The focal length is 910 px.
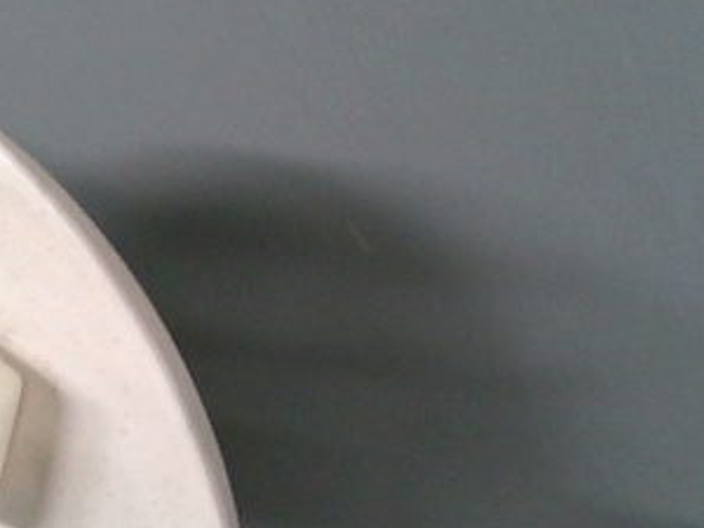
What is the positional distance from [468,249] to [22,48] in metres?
0.143

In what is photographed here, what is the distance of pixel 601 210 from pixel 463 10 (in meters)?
0.061

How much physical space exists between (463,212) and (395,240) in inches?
0.79

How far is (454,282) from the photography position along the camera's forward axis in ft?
0.821

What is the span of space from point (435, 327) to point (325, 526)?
0.074 metres

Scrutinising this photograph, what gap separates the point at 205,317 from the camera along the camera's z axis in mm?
270

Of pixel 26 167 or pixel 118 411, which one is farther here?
pixel 118 411

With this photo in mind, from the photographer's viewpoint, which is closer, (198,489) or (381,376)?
(198,489)

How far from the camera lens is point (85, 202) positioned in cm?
27.1

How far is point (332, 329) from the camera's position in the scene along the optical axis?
262mm

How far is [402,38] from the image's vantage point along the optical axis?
23.8 centimetres

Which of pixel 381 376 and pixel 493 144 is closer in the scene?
pixel 493 144

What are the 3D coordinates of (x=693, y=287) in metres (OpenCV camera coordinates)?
(0.086, 0.006, 0.236)

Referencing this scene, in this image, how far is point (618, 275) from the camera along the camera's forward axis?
240 millimetres

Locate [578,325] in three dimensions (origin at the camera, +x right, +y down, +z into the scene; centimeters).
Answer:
(5.9, 1.6, 24.5)

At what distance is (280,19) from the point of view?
0.802 ft

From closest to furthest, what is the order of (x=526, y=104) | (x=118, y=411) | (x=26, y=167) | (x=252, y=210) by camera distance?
(x=26, y=167) < (x=118, y=411) < (x=526, y=104) < (x=252, y=210)

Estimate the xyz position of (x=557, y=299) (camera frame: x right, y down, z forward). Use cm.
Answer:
(5.4, 0.9, 24.5)

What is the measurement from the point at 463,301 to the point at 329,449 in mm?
62

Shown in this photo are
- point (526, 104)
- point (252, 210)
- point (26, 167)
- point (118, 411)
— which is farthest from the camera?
point (252, 210)

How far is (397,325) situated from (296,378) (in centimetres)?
3.5

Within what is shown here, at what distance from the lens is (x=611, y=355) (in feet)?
0.804

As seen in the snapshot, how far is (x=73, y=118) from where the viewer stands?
0.265m
